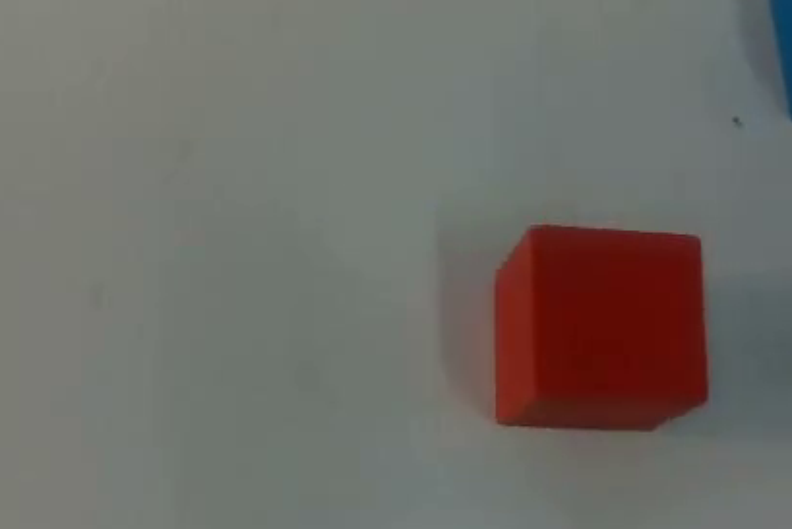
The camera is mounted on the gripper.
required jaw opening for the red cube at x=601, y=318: 6.1 centimetres
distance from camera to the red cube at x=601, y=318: 32.6 centimetres
